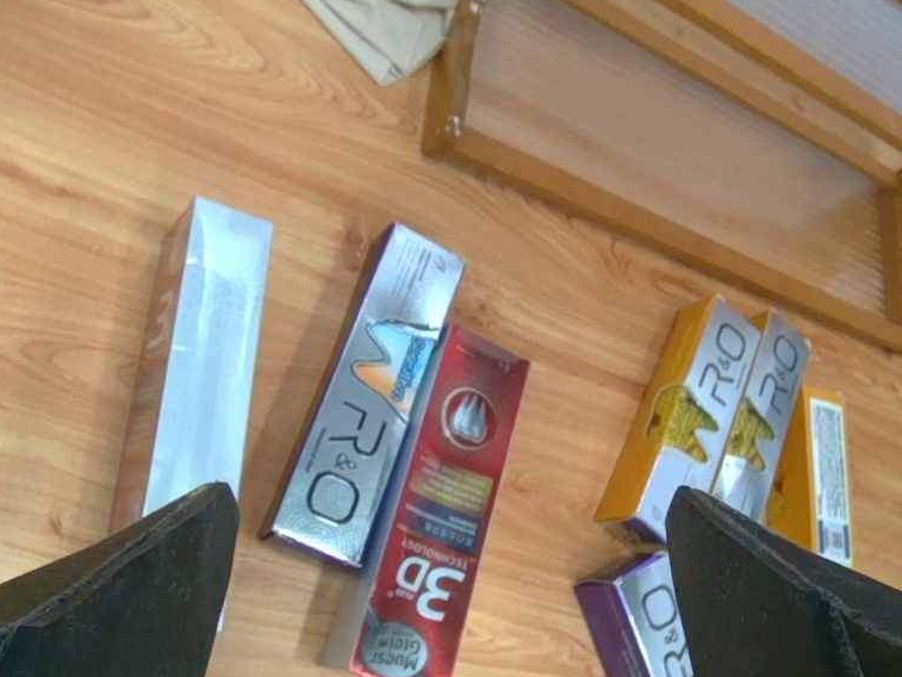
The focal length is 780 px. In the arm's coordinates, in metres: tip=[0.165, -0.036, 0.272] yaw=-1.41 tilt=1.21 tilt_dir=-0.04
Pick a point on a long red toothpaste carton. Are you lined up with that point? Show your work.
Long red toothpaste carton: pixel (399, 622)
Where the gripper would land if lowered vertically: (196, 584)
Offset right in the picture ≈ 0.093 m
Offset up in the picture ≈ -0.017 m
Picture right, in the arm's axes = (cos(yaw), sin(yaw)) = (cos(-1.41), sin(-1.41)) = (0.160, -0.987)
Picture up, in the arm's axes = (-sin(yaw), cos(yaw)) = (0.987, 0.160)
Move = offset right * picture right + offset up * picture up = 0.093 * (0.160, -0.987) + (-0.017) * (0.987, 0.160) = (-0.002, -0.095) m
Goal = tip + move = (0.165, -0.036) + (-0.002, -0.095) = (0.163, -0.131) m
Length of the move = sqrt((-0.002)^2 + (-0.095)^2) = 0.095 m
Lined up (within 0.02 m)? 0.095 >= 0.02, so no
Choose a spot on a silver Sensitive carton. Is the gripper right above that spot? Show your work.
Silver Sensitive carton: pixel (330, 491)
Where the gripper would land if lowered vertically: (196, 584)
Offset right in the picture ≈ 0.053 m
Offset up in the picture ≈ 0.044 m
Picture right, in the arm's axes = (cos(yaw), sin(yaw)) = (cos(-1.41), sin(-1.41)) = (0.160, -0.987)
Picture up, in the arm's axes = (-sin(yaw), cos(yaw)) = (0.987, 0.160)
Move = offset right * picture right + offset up * picture up = 0.053 * (0.160, -0.987) + 0.044 * (0.987, 0.160) = (0.052, -0.045) m
Goal = tip + move = (0.165, -0.036) + (0.052, -0.045) = (0.217, -0.081) m
Length of the move = sqrt(0.052^2 + (-0.045)^2) = 0.069 m
Lined up (within 0.02 m)? 0.069 >= 0.02, so no
